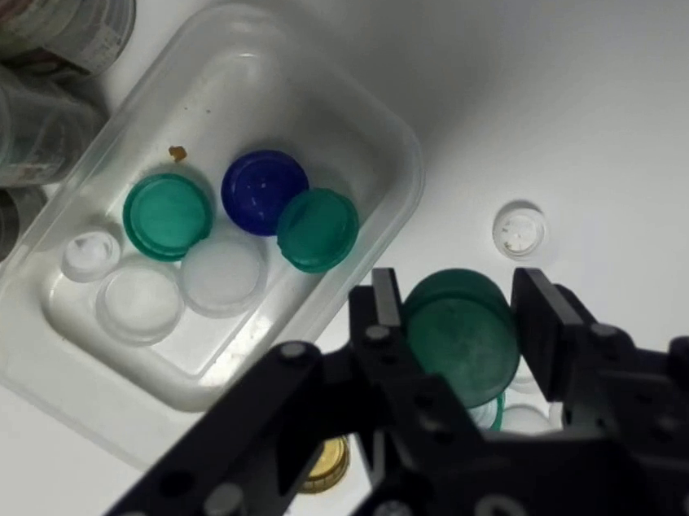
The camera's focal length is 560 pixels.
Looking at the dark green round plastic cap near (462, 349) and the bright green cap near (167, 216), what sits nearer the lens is the dark green round plastic cap.
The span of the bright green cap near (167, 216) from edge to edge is 4.0 centimeters.
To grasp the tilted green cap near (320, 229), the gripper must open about 4.1 centimeters.
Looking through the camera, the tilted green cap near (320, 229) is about 26.1 centimeters away.
